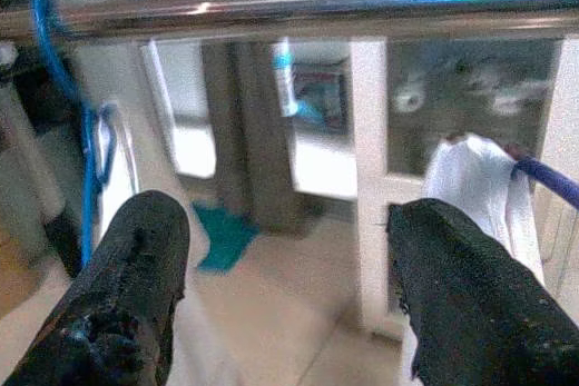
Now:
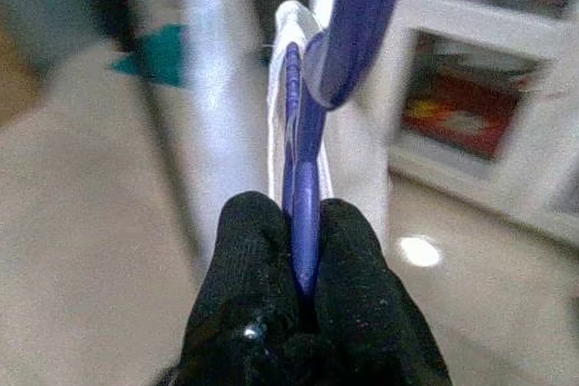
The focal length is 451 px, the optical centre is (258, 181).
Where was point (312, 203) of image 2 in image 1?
moved
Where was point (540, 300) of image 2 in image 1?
out of view
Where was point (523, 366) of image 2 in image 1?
out of view
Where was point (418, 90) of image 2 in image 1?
hidden
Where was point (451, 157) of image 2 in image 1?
hidden
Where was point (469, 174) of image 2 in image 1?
hidden
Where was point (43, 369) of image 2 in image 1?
out of view
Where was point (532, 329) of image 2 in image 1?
out of view
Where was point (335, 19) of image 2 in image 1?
on the gripper
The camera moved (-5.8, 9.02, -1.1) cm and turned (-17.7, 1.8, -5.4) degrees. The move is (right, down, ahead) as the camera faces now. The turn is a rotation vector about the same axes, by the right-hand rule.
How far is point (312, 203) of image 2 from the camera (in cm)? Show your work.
Same point in image 1: it moved, so can't triangulate
Depth by eye ~ 7.9 cm
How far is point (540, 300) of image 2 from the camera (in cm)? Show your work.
Same point in image 1: out of view, so can't triangulate
Depth by eye ~ 87.0 cm
